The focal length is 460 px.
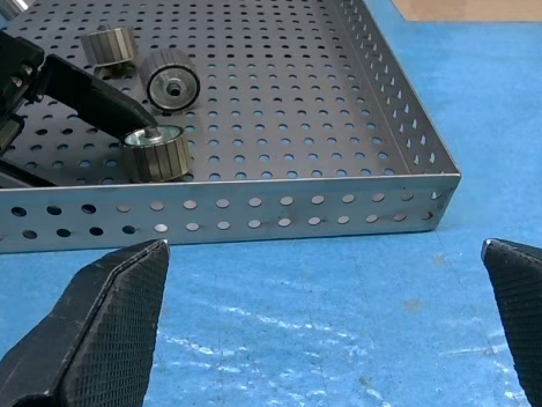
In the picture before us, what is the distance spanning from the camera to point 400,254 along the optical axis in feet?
0.745

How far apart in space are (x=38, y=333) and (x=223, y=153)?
0.684 feet

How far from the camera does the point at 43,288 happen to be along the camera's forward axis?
20.3 centimetres

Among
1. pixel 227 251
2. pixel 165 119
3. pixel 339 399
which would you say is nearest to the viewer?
pixel 339 399

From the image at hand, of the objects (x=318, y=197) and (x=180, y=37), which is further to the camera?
(x=180, y=37)

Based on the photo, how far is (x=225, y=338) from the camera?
18.7 centimetres

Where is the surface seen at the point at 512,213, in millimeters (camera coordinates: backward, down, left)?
(-255, 5, -136)

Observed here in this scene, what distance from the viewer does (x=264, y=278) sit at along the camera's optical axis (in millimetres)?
210

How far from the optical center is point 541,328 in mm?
81

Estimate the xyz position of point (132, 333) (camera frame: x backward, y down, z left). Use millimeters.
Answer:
(-80, 23, 24)

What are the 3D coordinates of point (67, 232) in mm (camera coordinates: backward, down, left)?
(-217, 14, 97)

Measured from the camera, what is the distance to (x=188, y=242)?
22.3cm

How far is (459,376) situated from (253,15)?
1.106 feet

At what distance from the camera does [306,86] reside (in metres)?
0.329

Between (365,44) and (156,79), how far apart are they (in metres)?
0.154

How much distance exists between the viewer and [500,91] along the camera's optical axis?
0.346 m

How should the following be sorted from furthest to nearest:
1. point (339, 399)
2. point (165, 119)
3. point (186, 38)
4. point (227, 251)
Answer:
1. point (186, 38)
2. point (165, 119)
3. point (227, 251)
4. point (339, 399)

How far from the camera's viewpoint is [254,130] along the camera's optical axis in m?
0.288

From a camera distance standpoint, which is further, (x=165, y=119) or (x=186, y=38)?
(x=186, y=38)

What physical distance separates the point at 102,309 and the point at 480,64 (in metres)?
0.388

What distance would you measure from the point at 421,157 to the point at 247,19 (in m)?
0.228

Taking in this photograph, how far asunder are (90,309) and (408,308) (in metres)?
0.164
